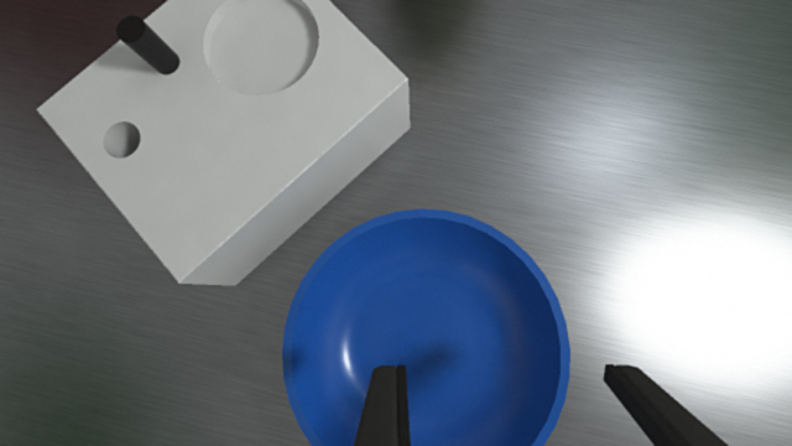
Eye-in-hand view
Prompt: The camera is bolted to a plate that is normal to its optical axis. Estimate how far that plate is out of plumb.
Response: Roughly 81°.

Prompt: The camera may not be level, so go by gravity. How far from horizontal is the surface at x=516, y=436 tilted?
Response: Roughly 58°.

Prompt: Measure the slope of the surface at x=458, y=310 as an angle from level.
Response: Roughly 0°.

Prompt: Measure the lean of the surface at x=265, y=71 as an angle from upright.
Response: Roughly 90°.

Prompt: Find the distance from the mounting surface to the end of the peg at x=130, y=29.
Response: Roughly 2 centimeters.

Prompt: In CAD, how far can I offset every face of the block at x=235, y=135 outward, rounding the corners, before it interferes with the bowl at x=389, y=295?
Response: Roughly 2 centimeters.

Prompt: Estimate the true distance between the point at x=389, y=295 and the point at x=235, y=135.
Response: Roughly 8 centimeters.

